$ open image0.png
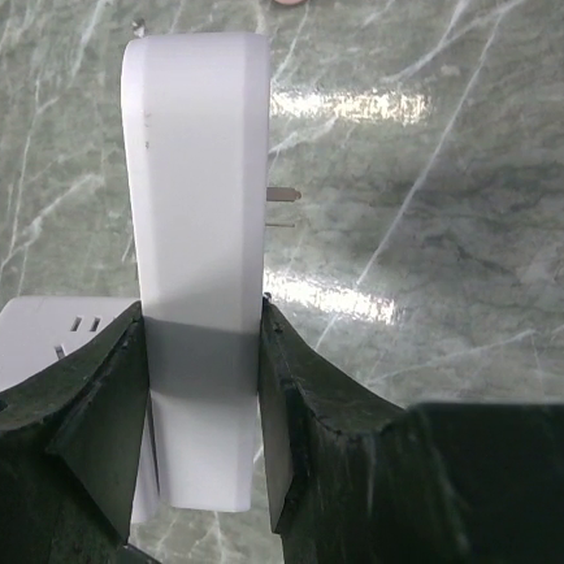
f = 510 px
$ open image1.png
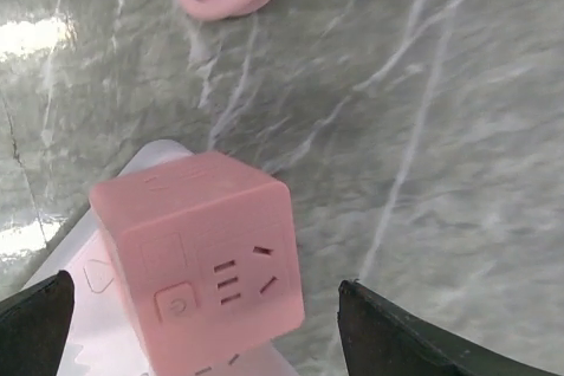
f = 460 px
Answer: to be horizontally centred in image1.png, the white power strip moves right.
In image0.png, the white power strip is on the left.
